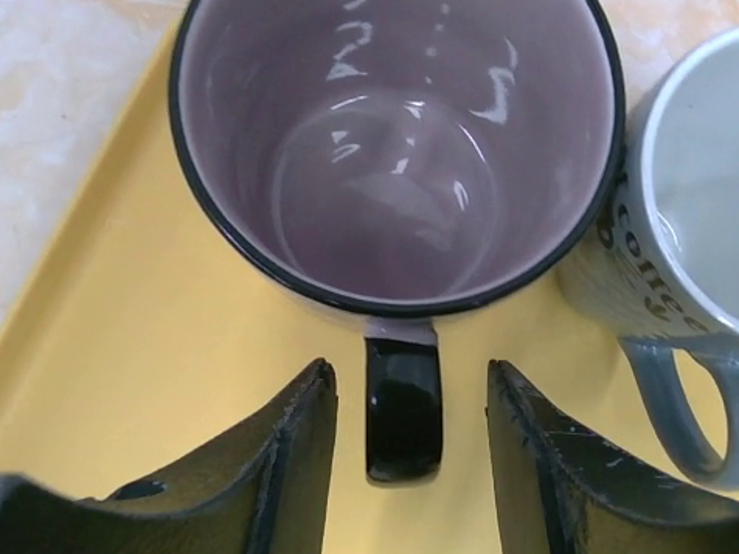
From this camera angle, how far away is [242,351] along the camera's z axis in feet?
0.634

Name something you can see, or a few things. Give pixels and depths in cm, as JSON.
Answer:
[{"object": "dark purplish cup", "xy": [393, 112], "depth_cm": 18.0}, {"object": "yellow tray", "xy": [90, 391], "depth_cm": 19.0}]

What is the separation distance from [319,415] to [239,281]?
0.085m

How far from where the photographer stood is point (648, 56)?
0.218 metres

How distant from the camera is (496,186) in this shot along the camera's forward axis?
176 millimetres

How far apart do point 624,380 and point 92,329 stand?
0.562 ft

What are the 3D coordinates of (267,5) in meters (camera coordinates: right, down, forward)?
(-0.022, -0.059, 0.134)

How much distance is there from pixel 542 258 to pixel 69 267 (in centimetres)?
15.0

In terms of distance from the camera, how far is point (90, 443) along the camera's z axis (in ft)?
0.614

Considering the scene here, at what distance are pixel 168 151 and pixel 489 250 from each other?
109mm

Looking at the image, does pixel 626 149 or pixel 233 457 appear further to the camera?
pixel 626 149

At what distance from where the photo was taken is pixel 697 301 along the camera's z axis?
0.365 ft

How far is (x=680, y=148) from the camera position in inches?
6.51

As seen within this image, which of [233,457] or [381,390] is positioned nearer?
[233,457]

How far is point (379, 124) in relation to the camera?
182 millimetres

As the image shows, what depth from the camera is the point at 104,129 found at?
0.208m

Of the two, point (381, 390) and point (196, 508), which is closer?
point (196, 508)

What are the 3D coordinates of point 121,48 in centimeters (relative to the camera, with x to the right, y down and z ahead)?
(-8.4, -7.7, 21.3)
